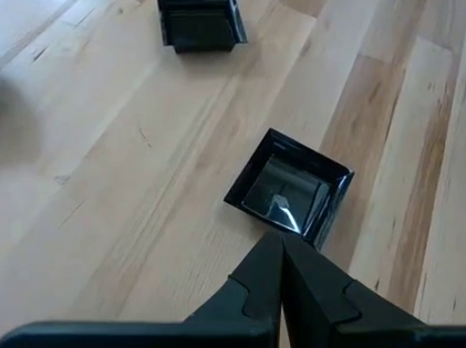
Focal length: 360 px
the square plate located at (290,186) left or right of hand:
right
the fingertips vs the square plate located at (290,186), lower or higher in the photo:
lower
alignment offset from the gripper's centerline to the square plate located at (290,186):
14 mm to the right, then 21 mm down
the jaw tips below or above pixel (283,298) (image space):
above
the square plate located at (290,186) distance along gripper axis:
120 mm
